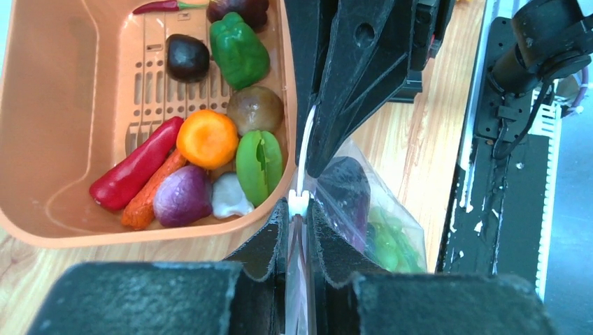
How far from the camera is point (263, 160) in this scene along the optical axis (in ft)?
1.178

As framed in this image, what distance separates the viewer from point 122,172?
0.361 metres

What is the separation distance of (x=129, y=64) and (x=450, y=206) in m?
0.506

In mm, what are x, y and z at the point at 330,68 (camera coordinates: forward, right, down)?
(129, 12, -44)

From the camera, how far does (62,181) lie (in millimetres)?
329

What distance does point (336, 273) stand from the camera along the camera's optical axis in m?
0.069

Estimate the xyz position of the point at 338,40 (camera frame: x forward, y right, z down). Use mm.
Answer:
(122, 15, -53)

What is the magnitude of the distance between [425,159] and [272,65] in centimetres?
25.5

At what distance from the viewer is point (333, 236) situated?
98mm

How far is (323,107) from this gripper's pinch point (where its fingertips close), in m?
0.049

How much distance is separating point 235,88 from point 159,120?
0.118 m

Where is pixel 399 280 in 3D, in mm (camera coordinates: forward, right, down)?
(33, 11, 12)

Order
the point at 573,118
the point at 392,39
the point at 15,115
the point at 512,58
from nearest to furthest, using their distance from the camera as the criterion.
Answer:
the point at 392,39, the point at 15,115, the point at 512,58, the point at 573,118

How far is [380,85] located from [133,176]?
0.322 m

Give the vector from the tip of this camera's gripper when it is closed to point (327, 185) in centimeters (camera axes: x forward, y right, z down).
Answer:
(2.8, 1.6, -0.9)

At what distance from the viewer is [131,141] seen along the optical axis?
41.7cm

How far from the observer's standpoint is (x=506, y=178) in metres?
0.413

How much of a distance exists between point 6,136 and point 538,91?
0.645 m

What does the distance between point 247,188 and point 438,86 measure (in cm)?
31.8

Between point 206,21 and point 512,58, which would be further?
point 206,21

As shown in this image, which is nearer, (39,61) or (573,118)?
(39,61)

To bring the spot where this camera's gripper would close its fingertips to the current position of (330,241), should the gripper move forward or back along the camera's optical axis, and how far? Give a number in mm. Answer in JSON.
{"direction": "back", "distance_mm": 55}

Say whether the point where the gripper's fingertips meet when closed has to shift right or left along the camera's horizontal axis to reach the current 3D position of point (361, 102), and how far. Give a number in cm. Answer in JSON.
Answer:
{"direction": "right", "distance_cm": 3.5}

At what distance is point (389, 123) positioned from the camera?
1.438 ft

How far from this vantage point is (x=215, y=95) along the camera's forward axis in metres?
0.437

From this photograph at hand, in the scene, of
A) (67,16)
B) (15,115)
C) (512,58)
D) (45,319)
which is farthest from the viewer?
(512,58)
